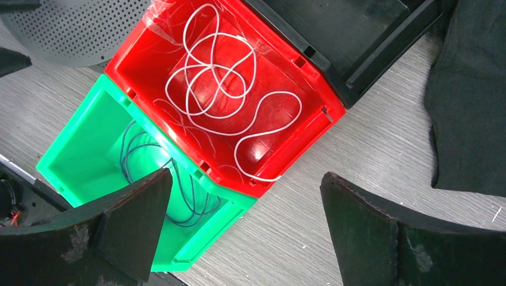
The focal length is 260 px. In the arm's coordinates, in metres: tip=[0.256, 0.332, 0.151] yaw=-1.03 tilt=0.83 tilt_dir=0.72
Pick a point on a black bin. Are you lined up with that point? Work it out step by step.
Black bin: at (358, 36)
Where the gripper would land, going straight down: (265, 159)
Offset right in the image ~ 0.086 m
Offset up in the image ~ 0.120 m
Image right, in the arm's axes = (cos(yaw), sin(yaw)) = (cos(-1.03), sin(-1.03)) = (0.515, -0.857)
Image up, in the arm's axes = (-sin(yaw), cos(yaw)) = (0.857, 0.515)
Move = offset right * image right + offset up * image up = 0.086 * (0.515, -0.857) + 0.120 * (0.857, 0.515) = (0.147, -0.012) m
Target = tip + move = (0.256, 0.332) + (0.147, -0.012) = (0.403, 0.320) m
Length of the move = sqrt(0.147**2 + (-0.012)**2) = 0.147 m
Lined up (within 0.02 m)? 0.147 >= 0.02, so no
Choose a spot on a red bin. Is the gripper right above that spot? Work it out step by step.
Red bin: at (286, 65)
Where the gripper would land, going straight down: (265, 159)
Offset right in the image ~ 0.019 m
Offset up in the image ~ 0.081 m
Image right, in the arm's axes = (cos(yaw), sin(yaw)) = (cos(-1.03), sin(-1.03)) = (0.515, -0.857)
Image up, in the arm's axes = (-sin(yaw), cos(yaw)) = (0.857, 0.515)
Move = offset right * image right + offset up * image up = 0.019 * (0.515, -0.857) + 0.081 * (0.857, 0.515) = (0.079, 0.025) m
Target = tip + move = (0.256, 0.332) + (0.079, 0.025) = (0.335, 0.357) m
Length of the move = sqrt(0.079**2 + 0.025**2) = 0.083 m
Lined up (within 0.02 m)? 0.083 >= 0.02, so no
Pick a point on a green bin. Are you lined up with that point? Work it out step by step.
Green bin: at (83, 149)
Where the gripper would land, going straight down: (265, 159)
Offset right in the image ~ -0.189 m
Offset up in the image ~ 0.007 m
Image right, in the arm's axes = (cos(yaw), sin(yaw)) = (cos(-1.03), sin(-1.03)) = (0.515, -0.857)
Image up, in the arm's axes = (-sin(yaw), cos(yaw)) = (0.857, 0.515)
Move = offset right * image right + offset up * image up = -0.189 * (0.515, -0.857) + 0.007 * (0.857, 0.515) = (-0.091, 0.166) m
Target = tip + move = (0.256, 0.332) + (-0.091, 0.166) = (0.165, 0.498) m
Length of the move = sqrt((-0.091)**2 + 0.166**2) = 0.189 m
Lined up (within 0.02 m)? 0.189 >= 0.02, so no
